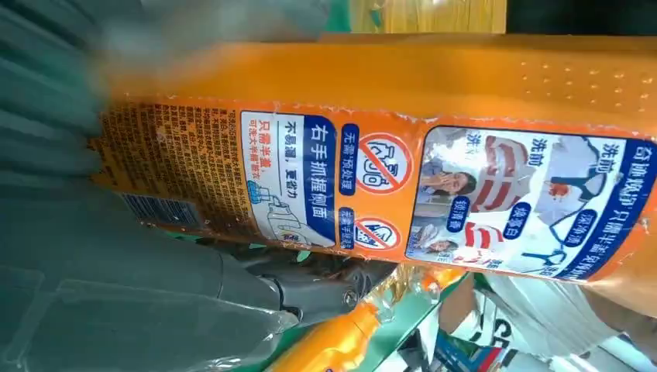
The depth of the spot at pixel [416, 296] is 729mm.
